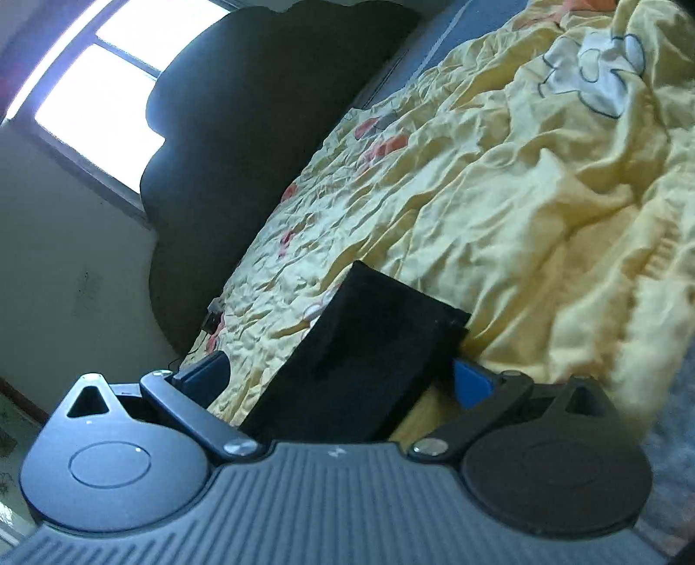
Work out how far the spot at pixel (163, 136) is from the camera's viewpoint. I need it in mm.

The depth is 1122 millimetres.

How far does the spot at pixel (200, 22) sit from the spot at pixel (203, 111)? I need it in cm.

About 58.5 centimetres, straight-line.

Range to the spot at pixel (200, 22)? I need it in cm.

113.7 centimetres, roughly.

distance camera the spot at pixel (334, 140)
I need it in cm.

Its depth is about 78.5 centimetres.

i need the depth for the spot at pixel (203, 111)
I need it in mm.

Close to 1161 millimetres.

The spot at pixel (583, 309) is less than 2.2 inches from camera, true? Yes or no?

no

